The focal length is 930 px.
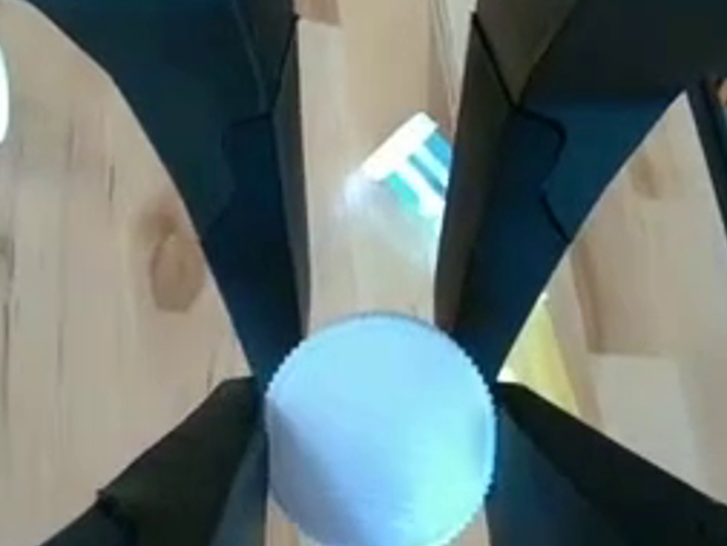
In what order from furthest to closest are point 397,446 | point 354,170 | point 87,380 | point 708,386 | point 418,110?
point 708,386, point 418,110, point 354,170, point 87,380, point 397,446

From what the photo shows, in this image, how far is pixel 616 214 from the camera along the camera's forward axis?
0.38m

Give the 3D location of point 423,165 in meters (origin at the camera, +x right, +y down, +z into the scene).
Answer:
(0.020, -0.036, 0.314)

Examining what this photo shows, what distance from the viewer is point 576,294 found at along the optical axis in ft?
1.15

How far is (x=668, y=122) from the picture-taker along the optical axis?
42.0 cm

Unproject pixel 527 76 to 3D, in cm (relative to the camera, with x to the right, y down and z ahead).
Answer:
(1.8, -2.2, 10.6)

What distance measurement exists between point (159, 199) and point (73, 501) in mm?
93

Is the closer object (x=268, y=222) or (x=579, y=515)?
(x=579, y=515)

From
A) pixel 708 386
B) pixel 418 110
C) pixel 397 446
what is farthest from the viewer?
pixel 708 386

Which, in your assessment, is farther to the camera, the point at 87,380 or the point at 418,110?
the point at 418,110

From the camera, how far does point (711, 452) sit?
356 mm

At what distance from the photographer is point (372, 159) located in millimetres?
319

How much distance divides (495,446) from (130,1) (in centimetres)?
6.0

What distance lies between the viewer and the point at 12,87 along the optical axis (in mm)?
267

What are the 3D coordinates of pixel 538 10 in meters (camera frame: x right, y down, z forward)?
(0.019, -0.029, 0.105)

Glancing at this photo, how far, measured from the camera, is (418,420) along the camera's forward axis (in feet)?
0.33

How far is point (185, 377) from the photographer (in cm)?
26.1

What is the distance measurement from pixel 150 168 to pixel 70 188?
2.6 cm

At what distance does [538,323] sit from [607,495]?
0.805 feet

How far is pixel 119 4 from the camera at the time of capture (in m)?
0.10

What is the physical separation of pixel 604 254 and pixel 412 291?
0.09 m

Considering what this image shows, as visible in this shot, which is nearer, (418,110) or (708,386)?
(418,110)

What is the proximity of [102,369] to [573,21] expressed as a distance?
0.18 m
